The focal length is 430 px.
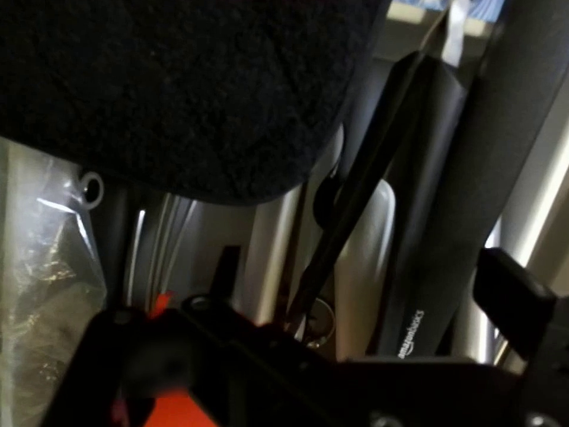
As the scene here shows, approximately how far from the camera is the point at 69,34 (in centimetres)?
12.9

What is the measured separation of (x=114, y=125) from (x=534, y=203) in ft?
0.561

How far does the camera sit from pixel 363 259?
0.191 metres

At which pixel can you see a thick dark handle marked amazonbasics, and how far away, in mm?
(438,249), 173 mm

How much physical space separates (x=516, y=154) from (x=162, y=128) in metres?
0.125

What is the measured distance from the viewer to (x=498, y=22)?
155 mm

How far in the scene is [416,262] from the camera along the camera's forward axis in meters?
0.178

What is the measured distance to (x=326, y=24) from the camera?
0.131 metres

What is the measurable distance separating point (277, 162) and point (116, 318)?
6.8 centimetres

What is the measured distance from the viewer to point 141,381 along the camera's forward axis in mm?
106

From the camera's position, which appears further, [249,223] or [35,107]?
[249,223]

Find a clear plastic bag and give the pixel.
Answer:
[48, 261]

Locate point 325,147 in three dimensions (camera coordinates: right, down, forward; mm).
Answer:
(14, -22, 146)

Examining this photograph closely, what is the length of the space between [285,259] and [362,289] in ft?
0.123

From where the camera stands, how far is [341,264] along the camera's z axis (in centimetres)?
20.4

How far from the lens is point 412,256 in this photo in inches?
7.00

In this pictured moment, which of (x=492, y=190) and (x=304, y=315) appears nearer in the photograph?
(x=492, y=190)

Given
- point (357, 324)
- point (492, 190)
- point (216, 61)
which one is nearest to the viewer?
point (216, 61)

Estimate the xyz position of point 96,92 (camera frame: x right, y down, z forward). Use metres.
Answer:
(-0.058, -0.037, 0.134)
